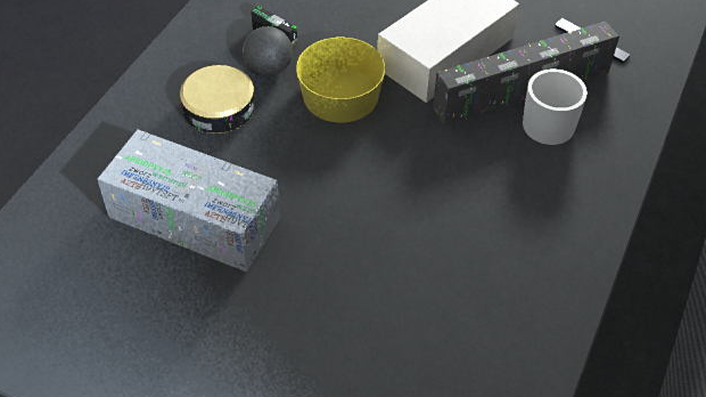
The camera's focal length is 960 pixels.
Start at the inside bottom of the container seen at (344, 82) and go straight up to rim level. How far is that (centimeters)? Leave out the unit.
4.4
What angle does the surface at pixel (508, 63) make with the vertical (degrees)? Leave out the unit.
89
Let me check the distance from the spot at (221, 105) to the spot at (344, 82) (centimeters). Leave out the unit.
16.0
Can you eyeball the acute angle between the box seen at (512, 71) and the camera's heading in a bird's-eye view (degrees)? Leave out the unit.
66
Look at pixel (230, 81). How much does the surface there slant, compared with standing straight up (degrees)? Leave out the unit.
90
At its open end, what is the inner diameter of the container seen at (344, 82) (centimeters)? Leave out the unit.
10.1
